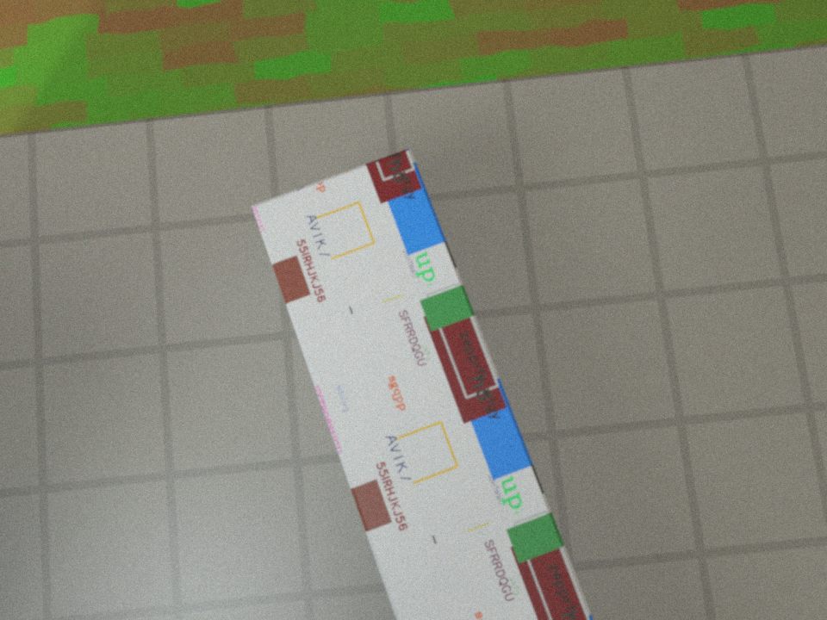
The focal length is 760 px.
Operator: In this picture, how far from the camera is point (528, 347)? Measure in mm.
Robot: roughly 222 mm
Operator: Camera distance of point (530, 508)? Measure in mm.
Robot: roughly 180 mm
Operator: Kindly provide the distance between point (481, 38) and point (521, 563). Measure in mm.
Robot: roughly 1122 mm
